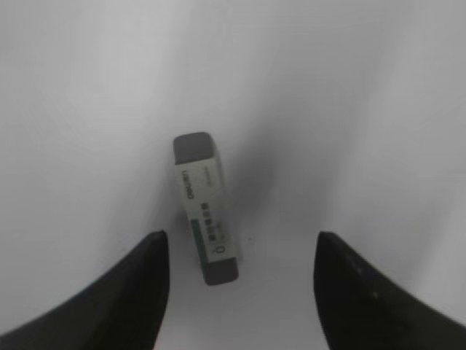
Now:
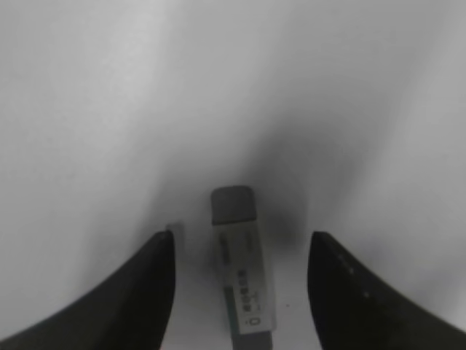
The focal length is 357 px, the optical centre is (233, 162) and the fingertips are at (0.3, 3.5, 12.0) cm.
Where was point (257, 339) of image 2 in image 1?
[224, 267]
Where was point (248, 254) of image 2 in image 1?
[209, 188]
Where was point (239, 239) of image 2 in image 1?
[200, 175]
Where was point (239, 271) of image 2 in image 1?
[202, 204]
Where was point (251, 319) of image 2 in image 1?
[217, 247]
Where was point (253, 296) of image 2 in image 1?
[217, 226]
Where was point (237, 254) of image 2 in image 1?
[199, 188]
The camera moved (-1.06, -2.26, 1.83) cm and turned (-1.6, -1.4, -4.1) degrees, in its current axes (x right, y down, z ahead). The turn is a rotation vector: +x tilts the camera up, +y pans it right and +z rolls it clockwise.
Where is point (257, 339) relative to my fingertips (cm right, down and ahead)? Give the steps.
Same point in image 1: (224, 267)
Lens distortion: small
With the camera's turn undone = (224, 267) rotated by (1.6, 1.4, 4.1) degrees = (226, 256)
Parallax in y = 256 - 339 = -83 px
Pixels from centre = 256 - 162 = 94 px
Depth = (focal length * move down - pixels from centre * move ahead) / parallax = (357 * (-2.26) - 94 * 1.83) / (-83) = (-806.82 - 172.02) / (-83) = -978.84 / (-83) = 11.8 cm
Right of the camera = (x - centre x) * depth / focal length = (257 - 233) * 11.8 / 357 = 0.8 cm
Down from the camera = (y - centre y) * depth / focal length = (339 - 162) * 11.8 / 357 = 5.9 cm
Offset = (right, down, depth) - fingertips = (0.8, 5.9, 11.8) - (0.3, 3.5, 12.0) = (0.5, 2.4, -0.2) cm
Between the fingers? no
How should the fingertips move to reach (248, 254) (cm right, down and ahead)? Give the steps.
Same point in image 1: (209, 188)
Lens distortion: small
With the camera's turn undone = (209, 188) rotated by (1.6, 1.4, 4.1) degrees = (216, 177)
Parallax in y = 177 - 254 = -77 px
Pixels from centre = 177 - 162 = 15 px
Depth = (focal length * move down - pixels from centre * move ahead) / parallax = (357 * (-2.26) - 15 * 1.83) / (-77) = (-806.82 - 27.45) / (-77) = -834.27 / (-77) = 10.8 cm
Right of the camera = (x - centre x) * depth / focal length = (248 - 233) * 10.8 / 357 = 0.5 cm
Down from the camera = (y - centre y) * depth / focal length = (254 - 162) * 10.8 / 357 = 2.8 cm
Offset = (right, down, depth) - fingertips = (0.5, 2.8, 10.8) - (0.3, 3.5, 12.0) = (0.2, -0.7, -1.2) cm
Between the fingers? maybe
